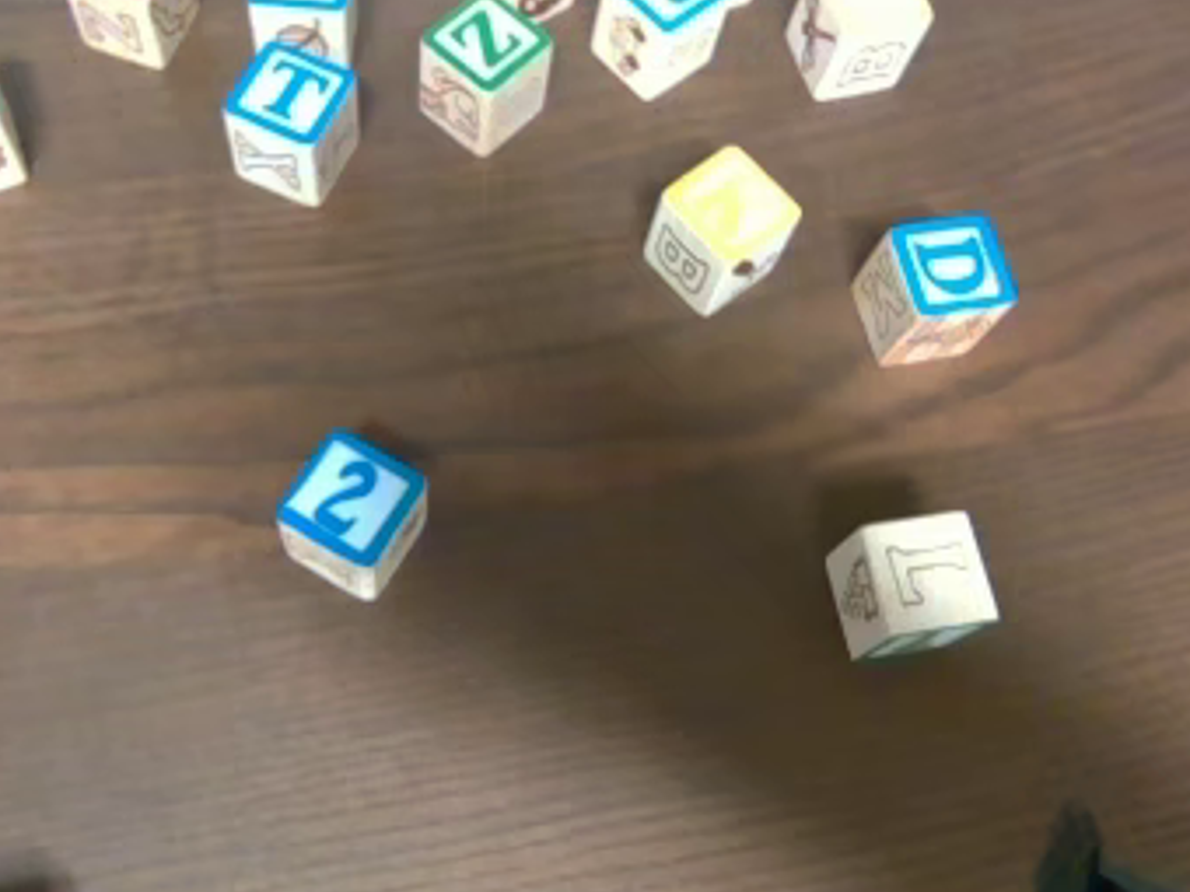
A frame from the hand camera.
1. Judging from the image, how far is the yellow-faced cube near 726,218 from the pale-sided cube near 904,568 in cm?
roughly 11.2 centimetres
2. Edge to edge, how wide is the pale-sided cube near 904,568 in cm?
roughly 3.8 centimetres
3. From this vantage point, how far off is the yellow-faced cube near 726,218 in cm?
roughly 32.4 centimetres
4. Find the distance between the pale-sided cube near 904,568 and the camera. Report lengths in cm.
roughly 29.3 centimetres
